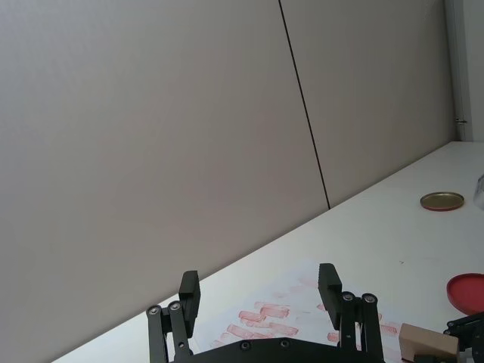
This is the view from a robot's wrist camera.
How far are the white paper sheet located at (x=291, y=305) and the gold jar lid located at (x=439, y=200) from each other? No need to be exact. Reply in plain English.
32 centimetres

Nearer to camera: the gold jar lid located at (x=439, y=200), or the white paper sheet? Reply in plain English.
the white paper sheet

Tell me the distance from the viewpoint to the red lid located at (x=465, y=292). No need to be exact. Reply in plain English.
31 centimetres, roughly.

